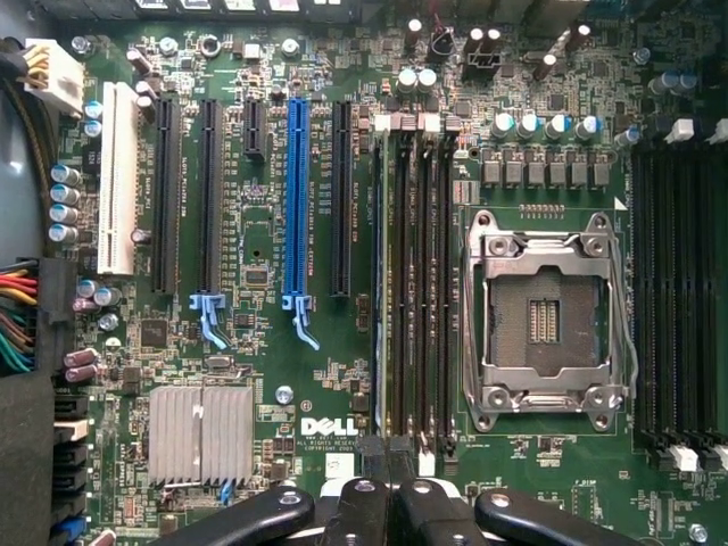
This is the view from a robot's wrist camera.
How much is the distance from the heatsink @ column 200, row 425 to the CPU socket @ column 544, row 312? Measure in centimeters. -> approx 16.7 cm
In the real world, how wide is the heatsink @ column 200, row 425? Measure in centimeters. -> roughly 4.5 cm
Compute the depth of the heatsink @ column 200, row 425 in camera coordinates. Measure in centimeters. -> Around 20.1 cm.
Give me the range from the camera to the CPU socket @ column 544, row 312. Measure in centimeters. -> Approximately 21.1 cm.
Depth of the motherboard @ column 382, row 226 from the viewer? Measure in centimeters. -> Roughly 20.7 cm.
